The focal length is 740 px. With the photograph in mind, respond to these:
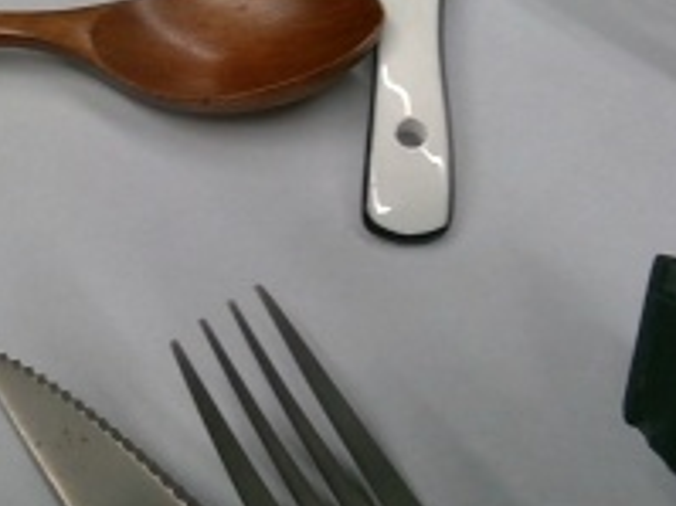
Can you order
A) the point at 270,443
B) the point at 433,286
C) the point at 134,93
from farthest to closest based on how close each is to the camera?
the point at 134,93
the point at 433,286
the point at 270,443

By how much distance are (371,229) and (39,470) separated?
75 millimetres

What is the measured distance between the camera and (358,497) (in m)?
0.119

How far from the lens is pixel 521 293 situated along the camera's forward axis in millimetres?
143

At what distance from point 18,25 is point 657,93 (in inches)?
5.67

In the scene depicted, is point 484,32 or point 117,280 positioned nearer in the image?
point 117,280

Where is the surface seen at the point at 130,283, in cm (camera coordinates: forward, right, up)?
(13.8, -4.0, -0.6)

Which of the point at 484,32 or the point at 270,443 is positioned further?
the point at 484,32

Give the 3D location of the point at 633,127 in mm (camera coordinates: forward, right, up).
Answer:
(167, 61, 27)

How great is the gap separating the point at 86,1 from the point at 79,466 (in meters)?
0.121

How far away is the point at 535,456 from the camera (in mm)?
127

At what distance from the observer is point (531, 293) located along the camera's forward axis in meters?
0.143

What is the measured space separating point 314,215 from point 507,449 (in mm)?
55

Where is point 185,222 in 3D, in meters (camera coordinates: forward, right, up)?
(0.146, -0.031, 0.006)

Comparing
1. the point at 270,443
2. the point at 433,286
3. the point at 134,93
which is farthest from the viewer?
the point at 134,93

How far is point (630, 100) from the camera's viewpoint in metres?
0.172

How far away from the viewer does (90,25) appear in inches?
6.30

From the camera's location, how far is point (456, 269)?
145 millimetres

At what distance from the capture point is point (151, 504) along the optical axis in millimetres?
114

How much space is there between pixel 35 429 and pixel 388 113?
3.62 inches

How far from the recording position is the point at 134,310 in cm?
13.5

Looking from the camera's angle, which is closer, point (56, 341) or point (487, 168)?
point (56, 341)

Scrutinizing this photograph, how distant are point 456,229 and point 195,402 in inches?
2.41
